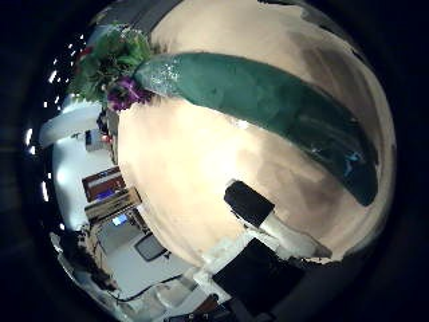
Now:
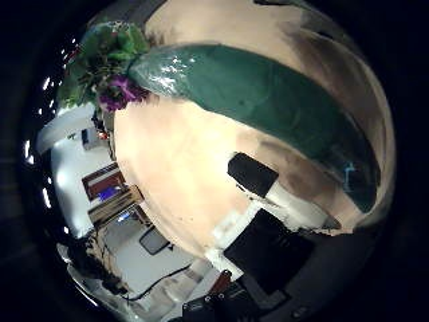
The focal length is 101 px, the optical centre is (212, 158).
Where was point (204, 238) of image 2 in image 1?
[199, 243]
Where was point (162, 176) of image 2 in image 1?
[161, 177]
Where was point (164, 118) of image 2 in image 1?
[165, 120]
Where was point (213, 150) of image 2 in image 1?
[208, 150]
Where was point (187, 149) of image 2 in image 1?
[184, 150]
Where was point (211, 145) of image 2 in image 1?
[206, 145]
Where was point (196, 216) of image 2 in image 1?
[191, 220]
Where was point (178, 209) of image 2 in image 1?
[175, 213]
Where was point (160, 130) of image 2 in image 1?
[160, 132]
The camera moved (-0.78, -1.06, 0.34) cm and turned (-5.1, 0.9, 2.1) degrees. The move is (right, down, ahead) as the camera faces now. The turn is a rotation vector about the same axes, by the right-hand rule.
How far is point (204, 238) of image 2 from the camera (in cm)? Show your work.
Same point in image 1: (199, 243)
Lens distortion: too large to triangulate
Estimated depth ≈ 21.8 cm
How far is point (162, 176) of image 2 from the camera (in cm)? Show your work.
Same point in image 1: (161, 177)
Lens distortion: small
Corrected for the turn = (161, 177) rotated by (5.1, -0.9, -2.1) degrees = (160, 170)
Disparity in y = 170 − 176 = -6 px, too small to triangulate
Estimated depth ≈ 20.1 cm
